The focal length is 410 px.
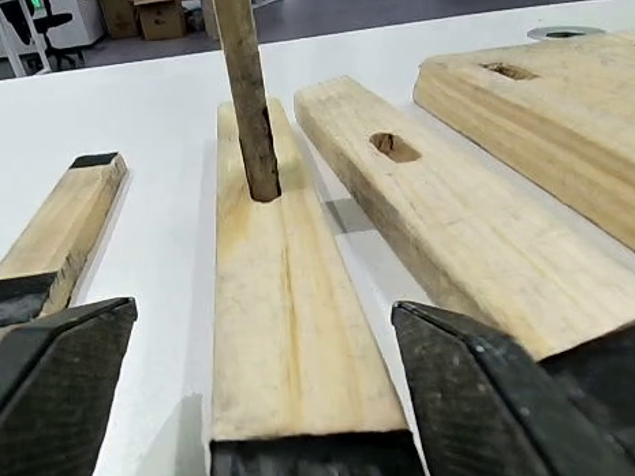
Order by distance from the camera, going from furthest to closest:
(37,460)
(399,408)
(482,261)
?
(482,261) → (399,408) → (37,460)

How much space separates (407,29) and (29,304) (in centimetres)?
45.3

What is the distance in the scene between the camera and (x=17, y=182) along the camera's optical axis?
22.3 cm

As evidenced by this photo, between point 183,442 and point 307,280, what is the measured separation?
2.00 inches

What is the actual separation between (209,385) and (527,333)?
78 mm

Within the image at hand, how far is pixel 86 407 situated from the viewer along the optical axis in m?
0.07

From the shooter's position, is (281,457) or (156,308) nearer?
(281,457)

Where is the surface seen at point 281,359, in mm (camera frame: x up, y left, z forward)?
(-26, 8, 87)

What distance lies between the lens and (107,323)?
0.08 m

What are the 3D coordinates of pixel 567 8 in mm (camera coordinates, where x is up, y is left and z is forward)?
(231, -253, 485)

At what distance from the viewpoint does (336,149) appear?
7.17 inches

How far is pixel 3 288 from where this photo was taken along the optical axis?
0.413ft

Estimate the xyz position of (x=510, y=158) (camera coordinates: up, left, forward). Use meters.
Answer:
(0.033, -0.083, 0.196)

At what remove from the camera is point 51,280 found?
0.424ft

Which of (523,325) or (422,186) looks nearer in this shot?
(523,325)

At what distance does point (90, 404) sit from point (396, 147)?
0.15 m

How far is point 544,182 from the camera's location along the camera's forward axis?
0.18 meters

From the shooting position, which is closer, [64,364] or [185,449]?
[64,364]

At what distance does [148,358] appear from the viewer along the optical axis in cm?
11.5

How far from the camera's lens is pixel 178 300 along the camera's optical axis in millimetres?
137

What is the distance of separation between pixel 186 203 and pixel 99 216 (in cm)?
3.9

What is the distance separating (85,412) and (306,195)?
0.10 meters

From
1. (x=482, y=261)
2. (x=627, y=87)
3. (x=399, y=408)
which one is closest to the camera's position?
(x=399, y=408)
